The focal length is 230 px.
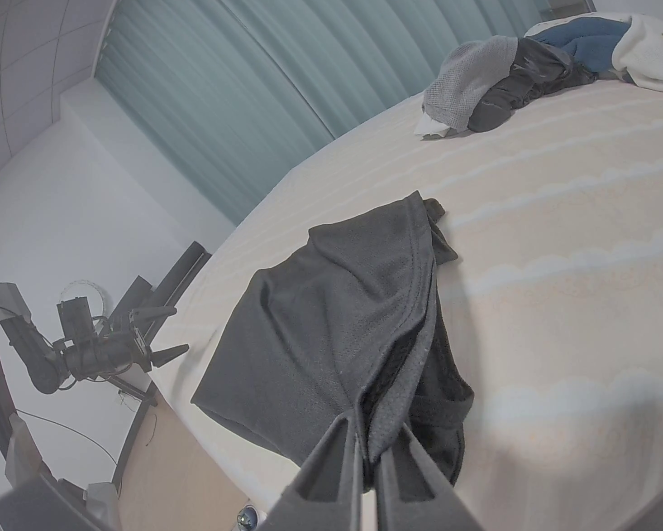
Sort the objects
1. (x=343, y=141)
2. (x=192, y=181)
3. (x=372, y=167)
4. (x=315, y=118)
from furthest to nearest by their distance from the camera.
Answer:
(x=192, y=181) > (x=315, y=118) > (x=343, y=141) > (x=372, y=167)

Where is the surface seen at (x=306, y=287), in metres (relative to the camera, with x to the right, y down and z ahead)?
(-0.025, 0.021, 0.231)

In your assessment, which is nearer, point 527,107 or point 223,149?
point 527,107

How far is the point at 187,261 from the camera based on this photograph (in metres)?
2.239

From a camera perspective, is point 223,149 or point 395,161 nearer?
point 395,161

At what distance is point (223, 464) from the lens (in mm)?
166

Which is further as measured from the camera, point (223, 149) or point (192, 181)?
point (192, 181)

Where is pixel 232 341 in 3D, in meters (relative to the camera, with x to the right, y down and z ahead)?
(-0.120, 0.088, 0.263)

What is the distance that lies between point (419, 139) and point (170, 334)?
84.4cm

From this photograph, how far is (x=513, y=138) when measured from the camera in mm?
212

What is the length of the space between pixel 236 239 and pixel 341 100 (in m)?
1.159

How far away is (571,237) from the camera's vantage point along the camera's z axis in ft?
0.332

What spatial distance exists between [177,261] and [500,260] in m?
2.619

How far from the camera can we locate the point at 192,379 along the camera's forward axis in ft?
1.025

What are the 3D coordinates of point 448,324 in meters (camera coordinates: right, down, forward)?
(0.069, 0.034, 0.125)

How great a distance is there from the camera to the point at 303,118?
1.556m

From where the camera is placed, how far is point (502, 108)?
0.248m

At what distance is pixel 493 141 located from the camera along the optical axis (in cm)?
23.5

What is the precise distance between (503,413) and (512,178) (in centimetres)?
19.7

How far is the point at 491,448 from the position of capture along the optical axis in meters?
0.066

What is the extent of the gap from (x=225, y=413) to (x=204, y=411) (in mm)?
62

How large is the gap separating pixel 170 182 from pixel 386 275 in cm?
286.5

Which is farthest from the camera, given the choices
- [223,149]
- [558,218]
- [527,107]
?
[223,149]
